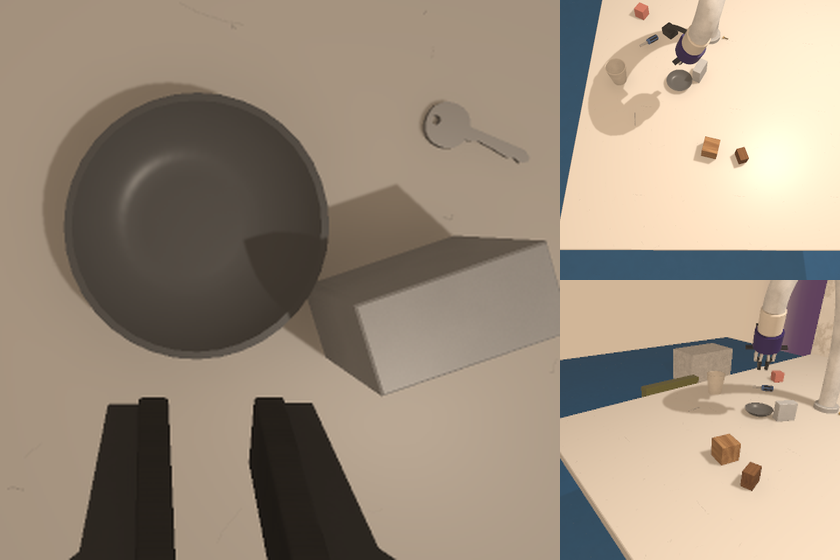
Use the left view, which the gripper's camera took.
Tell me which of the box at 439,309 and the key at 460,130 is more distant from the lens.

key

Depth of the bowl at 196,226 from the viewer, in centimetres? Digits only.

27.8

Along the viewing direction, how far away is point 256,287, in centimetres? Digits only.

28.3

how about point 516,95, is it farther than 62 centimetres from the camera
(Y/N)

N.

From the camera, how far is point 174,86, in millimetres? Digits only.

275

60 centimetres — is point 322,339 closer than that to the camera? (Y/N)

Y.

